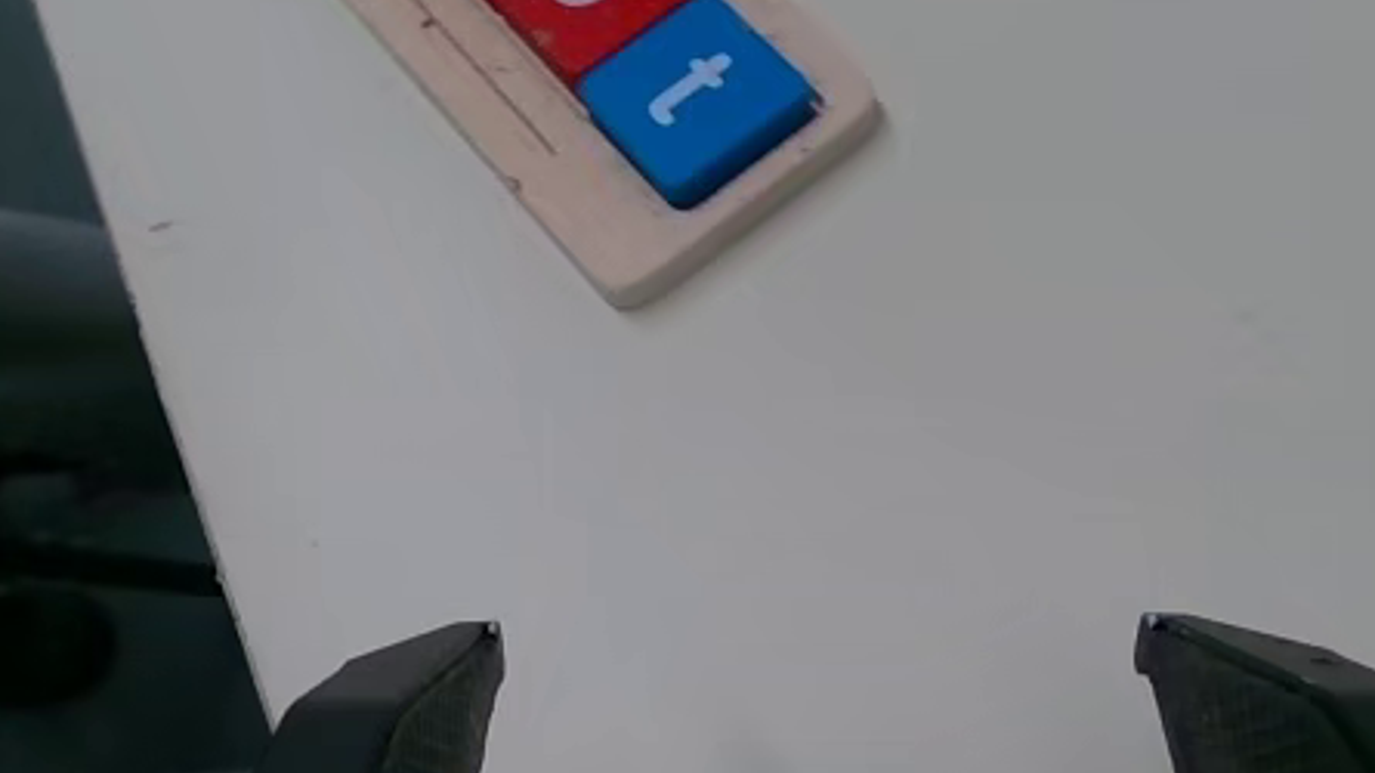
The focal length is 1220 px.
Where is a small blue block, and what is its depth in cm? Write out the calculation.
Location: (699, 97)
Edge pixels: (625, 151), (769, 44)
Size in pixels = sqrt((769 - 625)**2 + (151 - 44)**2) = 179 px
Real size ~ 3.2 cm
Distance = focal length * real size / size in pixels = 1220 * 3.2 / 179 = 21.8 cm
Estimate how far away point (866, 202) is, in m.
0.207
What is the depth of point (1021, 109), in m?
0.208
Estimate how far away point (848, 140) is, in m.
0.211
